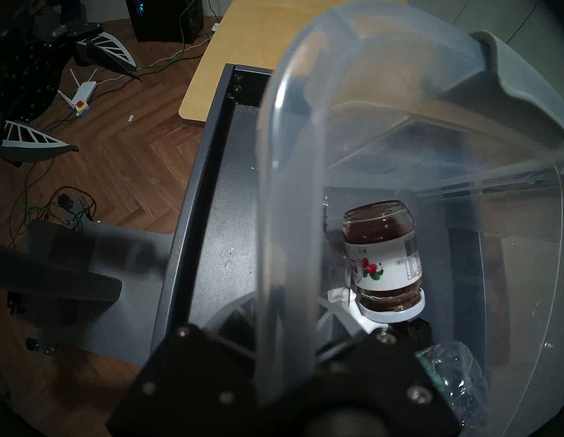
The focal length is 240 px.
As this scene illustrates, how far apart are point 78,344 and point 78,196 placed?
0.70 meters

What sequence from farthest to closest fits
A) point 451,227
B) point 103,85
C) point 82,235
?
point 103,85 > point 82,235 > point 451,227

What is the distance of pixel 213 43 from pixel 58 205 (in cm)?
114.1

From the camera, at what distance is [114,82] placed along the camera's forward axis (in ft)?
4.16

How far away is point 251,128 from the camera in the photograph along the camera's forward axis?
1.063 ft

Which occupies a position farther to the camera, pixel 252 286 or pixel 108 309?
pixel 108 309

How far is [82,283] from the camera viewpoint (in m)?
0.64

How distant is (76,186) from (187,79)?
2.859 ft

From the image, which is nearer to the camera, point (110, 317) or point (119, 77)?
point (110, 317)

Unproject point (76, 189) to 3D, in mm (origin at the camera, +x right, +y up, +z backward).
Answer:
(-1047, 149, -1042)

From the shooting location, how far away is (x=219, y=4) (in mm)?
1499

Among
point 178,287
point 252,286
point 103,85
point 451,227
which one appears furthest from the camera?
point 103,85

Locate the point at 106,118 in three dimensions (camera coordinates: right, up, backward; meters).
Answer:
(-0.994, 0.570, -1.180)

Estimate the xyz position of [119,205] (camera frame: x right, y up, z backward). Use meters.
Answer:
(-0.772, 0.062, -1.043)

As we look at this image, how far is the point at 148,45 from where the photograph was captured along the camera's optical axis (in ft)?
4.61

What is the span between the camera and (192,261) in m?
0.25

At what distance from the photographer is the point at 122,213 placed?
3.388ft

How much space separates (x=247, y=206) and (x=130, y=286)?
0.87m

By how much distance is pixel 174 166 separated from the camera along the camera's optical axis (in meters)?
1.14

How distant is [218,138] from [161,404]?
285 millimetres

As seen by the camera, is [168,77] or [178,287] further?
[168,77]

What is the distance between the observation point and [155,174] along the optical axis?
111.2 cm

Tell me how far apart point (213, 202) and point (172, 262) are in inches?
3.90
